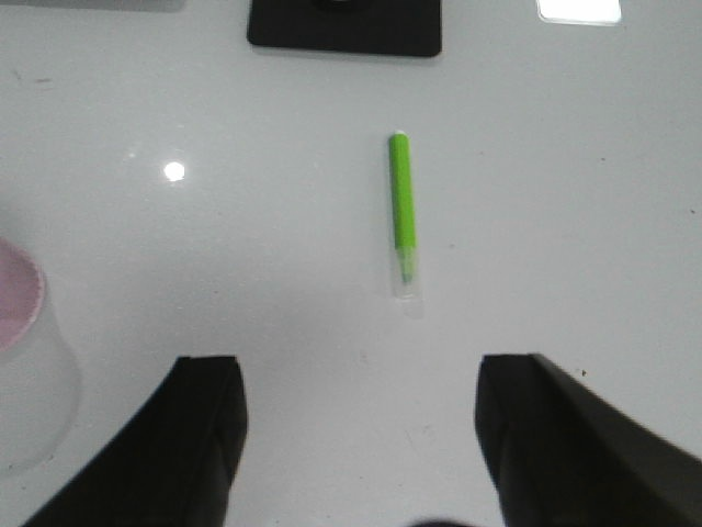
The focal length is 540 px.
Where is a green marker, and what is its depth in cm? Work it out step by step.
Position in the image: (403, 203)
Edge pixels: (400, 132), (407, 297)
Span in the image = √((407 − 400)² + (297 − 132)²) = 165 px
Actual span ≈ 12.6 cm
Distance = focal length × actual span ÷ span in the image = 540 × 12.6 ÷ 165 = 41.2 cm
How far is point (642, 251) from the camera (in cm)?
40.2
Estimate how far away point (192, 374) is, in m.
0.103
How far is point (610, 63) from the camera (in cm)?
46.3
